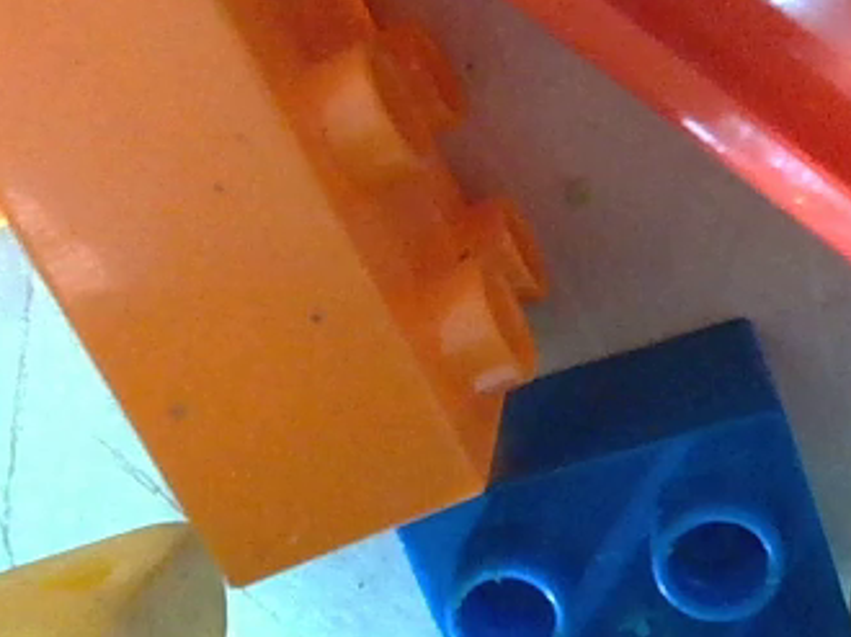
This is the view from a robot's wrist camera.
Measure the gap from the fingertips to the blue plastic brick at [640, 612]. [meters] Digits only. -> 0.017
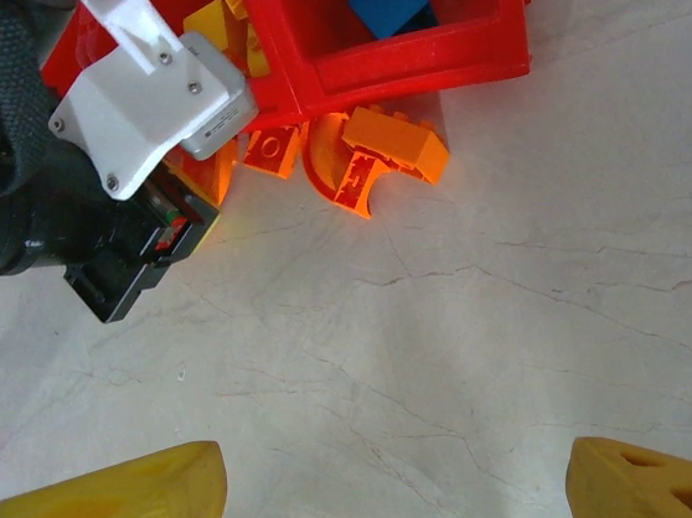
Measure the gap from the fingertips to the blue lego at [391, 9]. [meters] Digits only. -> 0.238
